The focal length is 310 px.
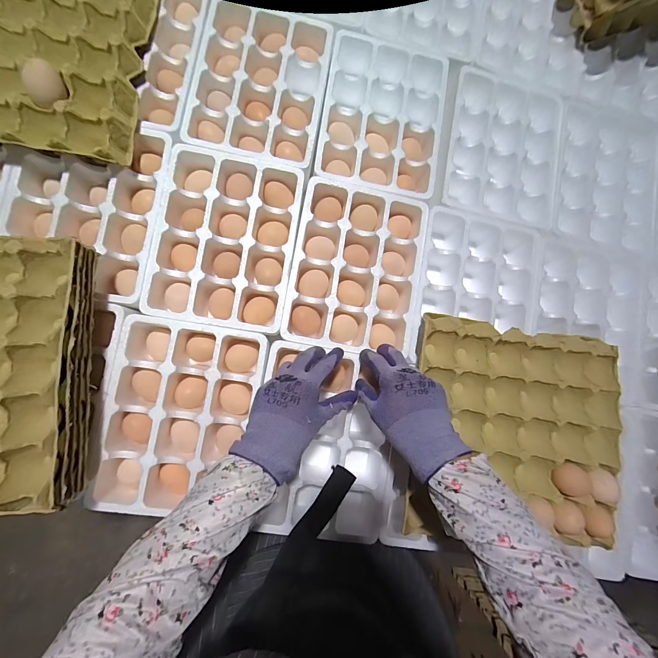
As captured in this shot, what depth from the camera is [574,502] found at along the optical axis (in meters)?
0.418

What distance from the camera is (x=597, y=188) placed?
52.1 cm

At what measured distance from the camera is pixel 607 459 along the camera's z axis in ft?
1.409

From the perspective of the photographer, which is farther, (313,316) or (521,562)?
(313,316)

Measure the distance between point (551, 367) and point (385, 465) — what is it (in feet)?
0.909

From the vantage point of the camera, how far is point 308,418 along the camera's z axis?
32.7cm

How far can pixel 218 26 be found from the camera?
18.80 inches

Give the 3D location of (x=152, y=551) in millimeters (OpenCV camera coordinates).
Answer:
(-148, 187, 263)

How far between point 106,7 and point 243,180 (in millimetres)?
263

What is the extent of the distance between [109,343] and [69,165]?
0.244 metres

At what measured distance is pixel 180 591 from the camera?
25.5 cm

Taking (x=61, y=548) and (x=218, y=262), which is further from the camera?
(x=61, y=548)

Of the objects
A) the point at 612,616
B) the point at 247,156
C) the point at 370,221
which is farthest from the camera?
the point at 370,221

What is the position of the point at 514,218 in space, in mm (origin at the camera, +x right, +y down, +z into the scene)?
(295, -176, 497)

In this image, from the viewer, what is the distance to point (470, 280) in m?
0.532

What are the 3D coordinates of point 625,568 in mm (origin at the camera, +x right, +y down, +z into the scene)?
(443, 358, 467)

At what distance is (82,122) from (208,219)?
0.602ft

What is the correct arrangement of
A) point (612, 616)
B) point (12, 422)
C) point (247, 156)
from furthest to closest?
1. point (247, 156)
2. point (12, 422)
3. point (612, 616)

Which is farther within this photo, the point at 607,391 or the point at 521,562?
the point at 607,391

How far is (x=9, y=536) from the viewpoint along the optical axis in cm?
108.4

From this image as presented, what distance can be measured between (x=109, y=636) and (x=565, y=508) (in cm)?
49.9

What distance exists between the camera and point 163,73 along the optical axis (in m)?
0.462

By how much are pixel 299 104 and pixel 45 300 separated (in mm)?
425
